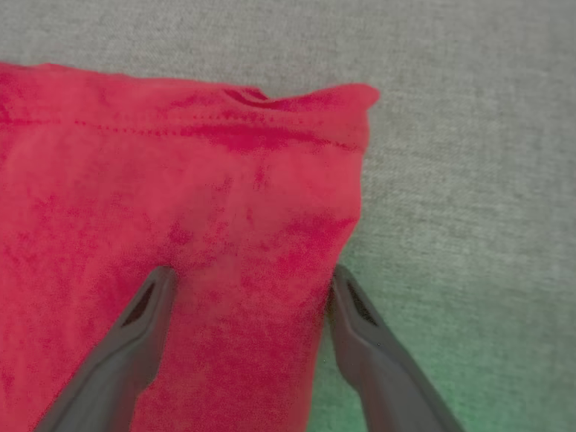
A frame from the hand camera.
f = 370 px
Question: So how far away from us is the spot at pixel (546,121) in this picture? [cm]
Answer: I'd estimate 13 cm.

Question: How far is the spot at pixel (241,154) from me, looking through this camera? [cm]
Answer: About 12 cm.

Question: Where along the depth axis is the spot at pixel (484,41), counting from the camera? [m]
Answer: I'd estimate 0.14 m.

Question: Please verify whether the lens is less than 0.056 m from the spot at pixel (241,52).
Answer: No

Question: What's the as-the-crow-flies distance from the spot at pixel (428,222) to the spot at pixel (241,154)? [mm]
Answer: The distance is about 61 mm.

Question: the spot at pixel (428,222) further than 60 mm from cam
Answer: Yes

